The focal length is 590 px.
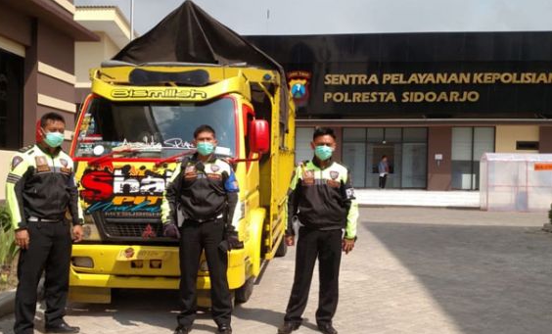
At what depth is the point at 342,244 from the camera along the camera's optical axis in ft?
18.6

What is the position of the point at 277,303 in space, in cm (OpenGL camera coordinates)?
(2, -160, -688)

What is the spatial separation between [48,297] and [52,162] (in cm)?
128

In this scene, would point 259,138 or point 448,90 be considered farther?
point 448,90

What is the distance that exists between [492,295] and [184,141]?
4352 mm

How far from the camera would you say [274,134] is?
23.9 ft

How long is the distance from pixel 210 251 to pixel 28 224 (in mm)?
1620

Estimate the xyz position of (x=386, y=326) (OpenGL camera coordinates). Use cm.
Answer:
(111, -161, -593)

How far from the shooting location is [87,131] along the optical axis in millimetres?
6391

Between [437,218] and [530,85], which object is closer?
[437,218]

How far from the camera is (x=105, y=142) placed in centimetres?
631

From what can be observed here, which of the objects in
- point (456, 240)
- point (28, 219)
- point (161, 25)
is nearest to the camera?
point (28, 219)

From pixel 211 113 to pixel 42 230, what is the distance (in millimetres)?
2199

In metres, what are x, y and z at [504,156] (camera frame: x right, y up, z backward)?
(8.52, 0.40, -22.12)

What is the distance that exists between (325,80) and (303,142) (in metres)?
3.36

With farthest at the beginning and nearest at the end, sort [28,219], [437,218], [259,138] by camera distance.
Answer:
[437,218]
[259,138]
[28,219]

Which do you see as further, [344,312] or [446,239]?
[446,239]

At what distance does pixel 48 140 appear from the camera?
16.9 feet

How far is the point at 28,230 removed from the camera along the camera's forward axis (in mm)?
5044

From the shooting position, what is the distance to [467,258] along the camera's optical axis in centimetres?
1056

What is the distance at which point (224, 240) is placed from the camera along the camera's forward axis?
5.47 meters

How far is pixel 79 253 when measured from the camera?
5.84 m

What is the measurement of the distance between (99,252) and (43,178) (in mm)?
1071
